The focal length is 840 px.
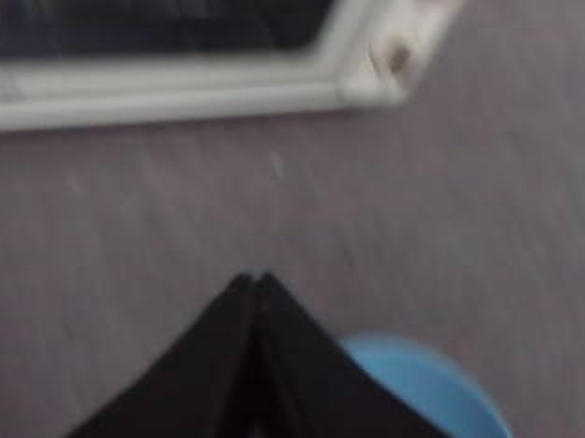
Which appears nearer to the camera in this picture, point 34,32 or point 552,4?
point 34,32

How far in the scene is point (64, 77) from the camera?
49.5 cm

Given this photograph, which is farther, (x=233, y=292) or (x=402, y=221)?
(x=402, y=221)

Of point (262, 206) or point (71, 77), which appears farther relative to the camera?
point (262, 206)

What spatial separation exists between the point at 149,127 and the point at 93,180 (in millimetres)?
66

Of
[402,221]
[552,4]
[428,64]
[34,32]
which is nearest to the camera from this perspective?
[34,32]

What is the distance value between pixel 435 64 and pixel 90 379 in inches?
17.21

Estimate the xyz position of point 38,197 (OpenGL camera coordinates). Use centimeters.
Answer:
(-15.4, 1.3, -50.5)

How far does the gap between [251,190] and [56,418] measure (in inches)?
8.09

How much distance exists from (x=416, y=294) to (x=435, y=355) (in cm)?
4.4

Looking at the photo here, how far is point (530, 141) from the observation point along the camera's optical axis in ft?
2.35

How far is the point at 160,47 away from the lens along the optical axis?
0.51 m

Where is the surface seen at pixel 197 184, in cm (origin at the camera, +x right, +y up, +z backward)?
(-6.3, 2.3, -55.6)

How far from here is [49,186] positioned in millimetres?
513

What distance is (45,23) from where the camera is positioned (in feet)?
1.50

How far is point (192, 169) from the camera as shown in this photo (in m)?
0.56

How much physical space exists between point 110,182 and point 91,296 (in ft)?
0.28

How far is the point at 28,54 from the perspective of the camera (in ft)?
1.54

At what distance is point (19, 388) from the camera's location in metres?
0.43

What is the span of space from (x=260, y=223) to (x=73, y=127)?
0.14 m

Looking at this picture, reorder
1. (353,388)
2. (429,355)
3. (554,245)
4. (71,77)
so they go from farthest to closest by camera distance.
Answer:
(554,245) → (429,355) → (71,77) → (353,388)

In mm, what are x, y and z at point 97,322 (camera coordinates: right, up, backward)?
(-107, -56, -468)

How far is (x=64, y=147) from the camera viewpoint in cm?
53.6
